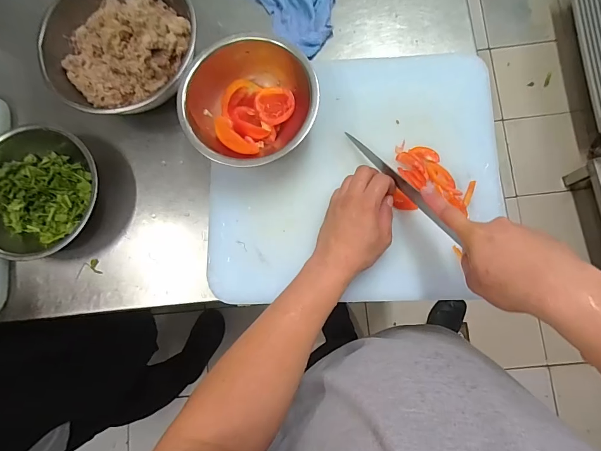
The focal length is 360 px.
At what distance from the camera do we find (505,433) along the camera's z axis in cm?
24.0

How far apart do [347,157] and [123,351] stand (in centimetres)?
68.2

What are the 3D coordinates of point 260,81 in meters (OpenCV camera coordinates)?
(-0.055, -0.203, 0.511)

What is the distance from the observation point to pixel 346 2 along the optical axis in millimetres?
561

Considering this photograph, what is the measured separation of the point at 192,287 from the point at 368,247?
0.891ft

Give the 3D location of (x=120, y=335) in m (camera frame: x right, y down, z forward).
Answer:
(-0.401, 0.246, 0.828)

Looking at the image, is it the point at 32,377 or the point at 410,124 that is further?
the point at 32,377

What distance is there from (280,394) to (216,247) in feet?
0.744

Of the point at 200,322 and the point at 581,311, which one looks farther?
the point at 200,322

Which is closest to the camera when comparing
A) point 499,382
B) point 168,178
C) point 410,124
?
point 499,382

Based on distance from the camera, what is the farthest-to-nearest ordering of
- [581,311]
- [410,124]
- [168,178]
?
[168,178] > [410,124] > [581,311]

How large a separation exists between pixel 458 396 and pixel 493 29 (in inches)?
70.63

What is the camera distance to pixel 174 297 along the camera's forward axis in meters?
0.533

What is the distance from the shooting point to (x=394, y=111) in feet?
1.627

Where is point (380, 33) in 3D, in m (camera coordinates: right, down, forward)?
(0.124, -0.294, 0.545)

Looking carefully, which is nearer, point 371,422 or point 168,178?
point 371,422

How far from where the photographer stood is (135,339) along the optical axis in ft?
2.850

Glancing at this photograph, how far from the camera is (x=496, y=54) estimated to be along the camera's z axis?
4.413ft

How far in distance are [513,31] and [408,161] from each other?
5.084ft

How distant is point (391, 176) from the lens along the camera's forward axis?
450mm

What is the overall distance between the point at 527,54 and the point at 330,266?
1.409 m

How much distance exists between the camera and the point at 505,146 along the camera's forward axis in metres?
1.314

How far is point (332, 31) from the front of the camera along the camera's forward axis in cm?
54.8
